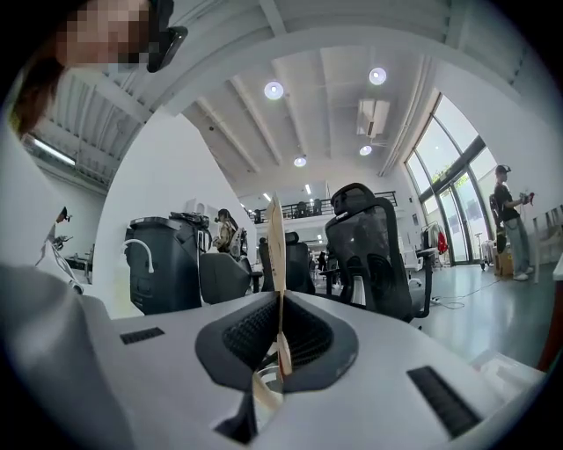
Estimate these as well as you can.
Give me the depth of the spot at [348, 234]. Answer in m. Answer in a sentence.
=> Measured from the camera, the spot at [348, 234] is 0.729 metres away.
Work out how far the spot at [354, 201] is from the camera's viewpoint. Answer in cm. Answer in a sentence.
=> Relative to the camera, the spot at [354, 201] sits at a depth of 66.4 centimetres.
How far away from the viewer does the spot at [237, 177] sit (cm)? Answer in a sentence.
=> The spot at [237, 177] lies at roughly 671.8 centimetres from the camera.
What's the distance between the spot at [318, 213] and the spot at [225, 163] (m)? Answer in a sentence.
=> A straight line from the spot at [318, 213] to the spot at [225, 163] would be 5.027 metres long.
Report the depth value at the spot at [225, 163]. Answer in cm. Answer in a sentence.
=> From the viewpoint of this photo, the spot at [225, 163] is 583.0 centimetres away.
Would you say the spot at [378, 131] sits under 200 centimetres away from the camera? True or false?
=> False.
